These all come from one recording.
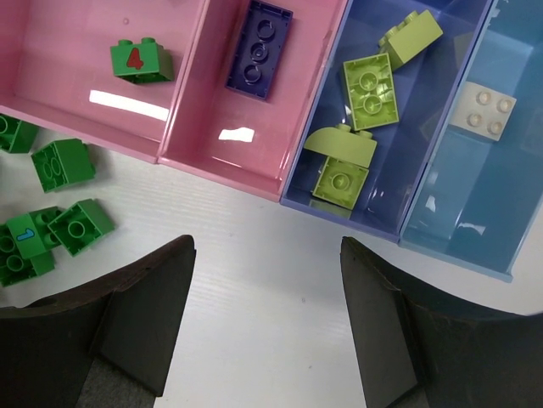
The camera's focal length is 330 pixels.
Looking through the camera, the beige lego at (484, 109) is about 23.3 cm away.
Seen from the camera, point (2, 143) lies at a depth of 24.4 cm.
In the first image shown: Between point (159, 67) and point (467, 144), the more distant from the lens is point (467, 144).
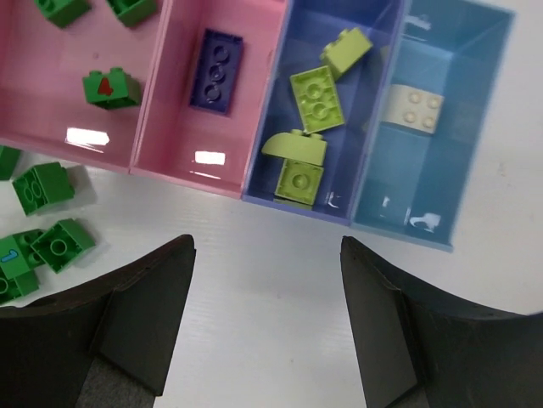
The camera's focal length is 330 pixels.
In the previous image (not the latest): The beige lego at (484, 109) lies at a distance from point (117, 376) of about 26.3 cm.
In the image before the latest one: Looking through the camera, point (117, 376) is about 8.0 cm away.
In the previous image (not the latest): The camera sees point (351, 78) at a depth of 23.4 cm.
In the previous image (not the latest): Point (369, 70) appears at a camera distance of 22.9 cm.
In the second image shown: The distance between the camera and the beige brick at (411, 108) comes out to 26.9 cm.
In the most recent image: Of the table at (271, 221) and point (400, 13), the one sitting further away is the table at (271, 221).
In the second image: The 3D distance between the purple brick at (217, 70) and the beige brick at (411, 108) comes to 16.1 cm.
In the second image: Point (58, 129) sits 27.7 cm from the camera.
